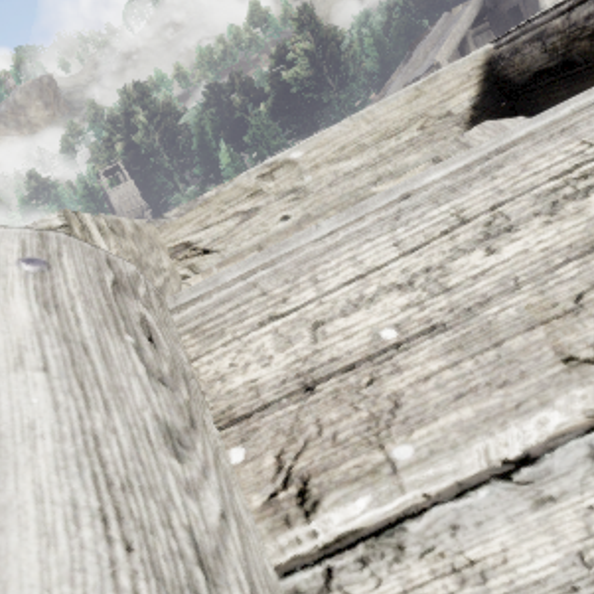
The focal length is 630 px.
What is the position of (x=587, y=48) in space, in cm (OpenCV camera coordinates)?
(122, -104, 298)

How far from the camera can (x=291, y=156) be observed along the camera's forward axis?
3645 mm

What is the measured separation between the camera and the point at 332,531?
0.74 meters

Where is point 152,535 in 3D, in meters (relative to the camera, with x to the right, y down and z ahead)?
(-0.13, 0.22, 0.55)

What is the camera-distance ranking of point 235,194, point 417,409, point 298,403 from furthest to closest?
point 235,194, point 298,403, point 417,409

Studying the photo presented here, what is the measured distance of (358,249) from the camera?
113 cm

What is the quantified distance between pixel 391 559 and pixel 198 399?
13.5 inches

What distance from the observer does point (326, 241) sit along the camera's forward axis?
1174mm

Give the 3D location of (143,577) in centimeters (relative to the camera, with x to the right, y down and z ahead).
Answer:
(-13, 24, 50)

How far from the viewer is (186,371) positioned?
0.92 meters

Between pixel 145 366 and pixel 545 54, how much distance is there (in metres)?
3.03

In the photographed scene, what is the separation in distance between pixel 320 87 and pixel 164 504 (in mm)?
66168

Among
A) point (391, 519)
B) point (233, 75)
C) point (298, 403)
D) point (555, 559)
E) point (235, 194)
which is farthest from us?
point (233, 75)

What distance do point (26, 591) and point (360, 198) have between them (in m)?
3.39

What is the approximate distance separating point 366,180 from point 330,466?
305 cm

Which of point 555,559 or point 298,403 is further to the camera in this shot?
point 298,403

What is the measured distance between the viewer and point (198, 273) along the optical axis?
3627 millimetres

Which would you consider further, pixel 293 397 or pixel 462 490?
pixel 293 397

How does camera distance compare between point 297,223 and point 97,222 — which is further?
point 297,223

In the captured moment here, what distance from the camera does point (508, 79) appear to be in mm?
3634

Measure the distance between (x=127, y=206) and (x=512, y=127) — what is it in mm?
72676

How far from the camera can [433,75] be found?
371 cm

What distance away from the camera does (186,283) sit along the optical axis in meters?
3.55
